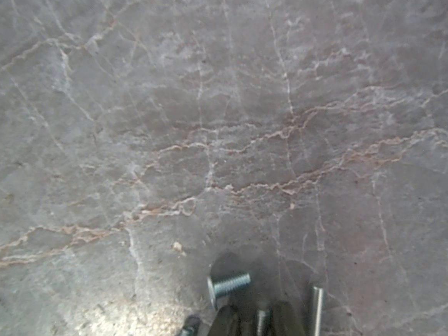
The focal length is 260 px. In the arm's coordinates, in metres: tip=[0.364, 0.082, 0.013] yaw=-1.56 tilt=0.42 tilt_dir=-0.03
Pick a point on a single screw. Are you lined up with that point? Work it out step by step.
Single screw: at (258, 335)
Spot straight below the gripper: (257, 318)
Error right in the image ≈ -0.001 m
Error up in the image ≈ 0.006 m (measured parallel to the ground, though from here the point appears below the landing spot)
Image right, in the arm's axes = (cos(yaw), sin(yaw)) = (cos(-1.56), sin(-1.56)) = (0.011, -1.000)
Image up, in the arm's axes = (-sin(yaw), cos(yaw)) = (1.000, 0.011)
Move = error right * image right + error up * image up = -0.001 * (0.011, -1.000) + 0.006 * (1.000, 0.011) = (0.006, 0.001) m
Goal = tip + move = (0.364, 0.082) + (0.006, 0.001) = (0.370, 0.083) m
Length of the move = sqrt(0.006^2 + 0.001^2) = 0.006 m
Lined up (within 0.02 m)? 0.006 < 0.02, so yes
